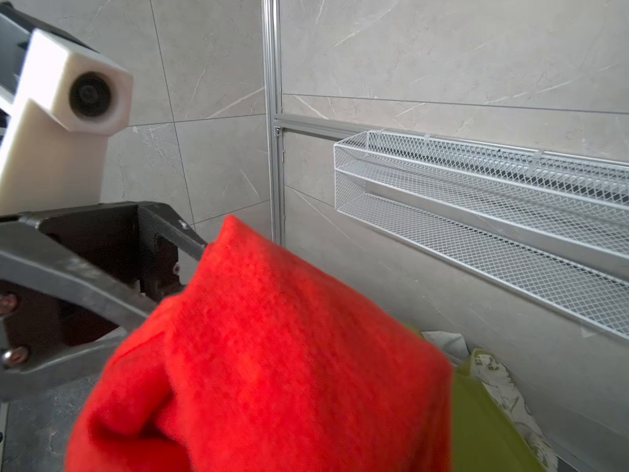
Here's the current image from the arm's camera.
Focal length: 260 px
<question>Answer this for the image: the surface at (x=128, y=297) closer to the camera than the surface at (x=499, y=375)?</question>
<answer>yep</answer>
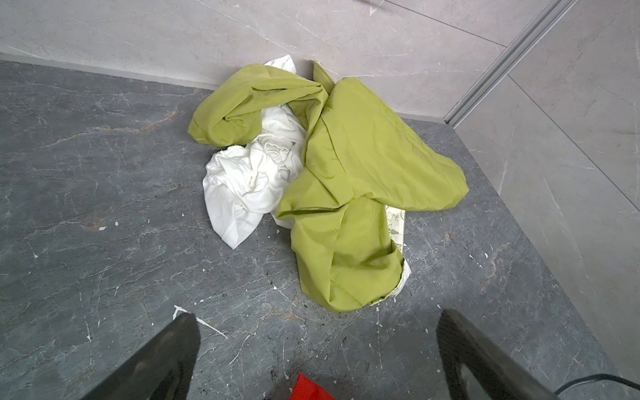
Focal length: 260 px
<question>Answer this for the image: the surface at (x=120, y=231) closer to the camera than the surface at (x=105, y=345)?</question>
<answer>nope</answer>
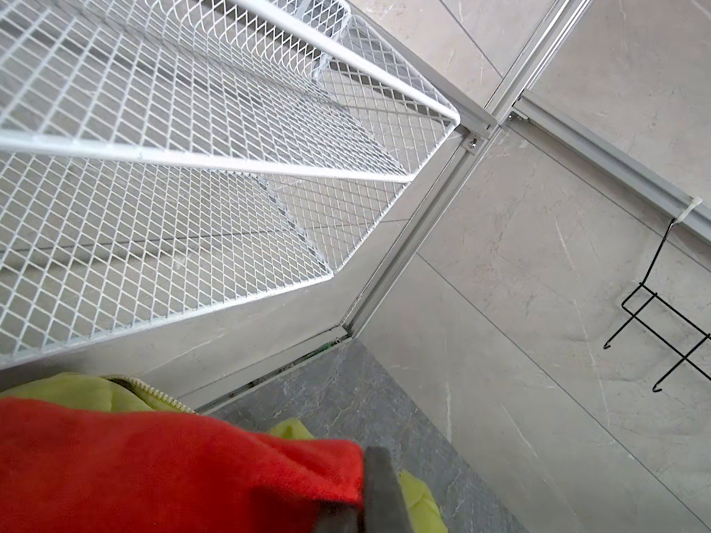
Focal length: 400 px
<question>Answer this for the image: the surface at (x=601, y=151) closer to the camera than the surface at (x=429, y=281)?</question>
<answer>yep</answer>
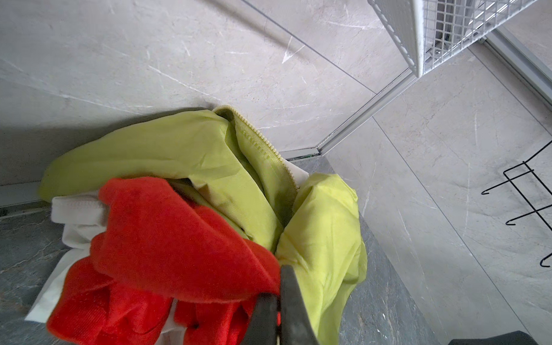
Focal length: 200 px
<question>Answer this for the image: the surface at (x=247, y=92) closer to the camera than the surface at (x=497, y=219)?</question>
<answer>yep</answer>
